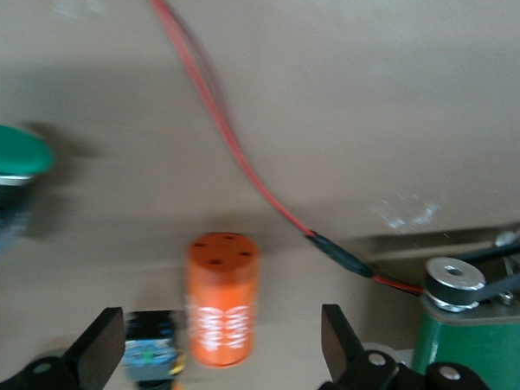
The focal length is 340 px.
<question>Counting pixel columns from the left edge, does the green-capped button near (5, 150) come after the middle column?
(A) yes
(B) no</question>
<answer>(B)</answer>
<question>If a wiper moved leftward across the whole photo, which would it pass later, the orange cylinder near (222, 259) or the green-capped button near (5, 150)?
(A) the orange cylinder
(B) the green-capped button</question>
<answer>(B)</answer>
